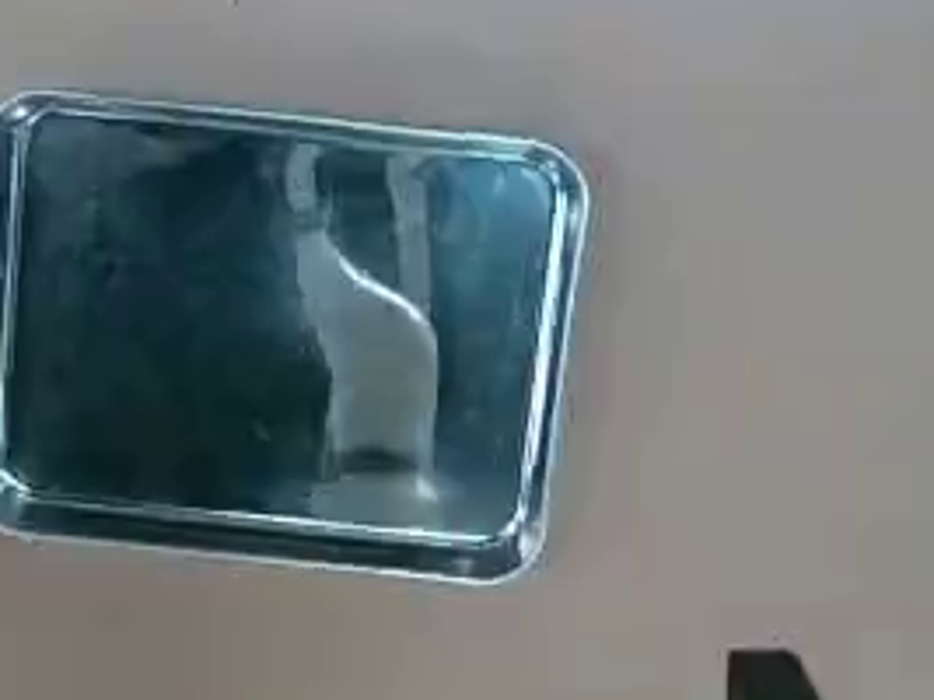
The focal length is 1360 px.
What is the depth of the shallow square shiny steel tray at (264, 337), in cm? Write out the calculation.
Real size ~ 20.6 cm
Edge pixels: (246, 555), (291, 116)
Apparent size = sqrt((291 - 246)**2 + (555 - 116)**2) = 441 px
Distance = focal length * real size / apparent size = 1360 * 20.6 / 441 = 63.5 cm
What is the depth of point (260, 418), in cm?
61.9
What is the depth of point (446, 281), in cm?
60.8
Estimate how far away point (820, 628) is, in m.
0.63
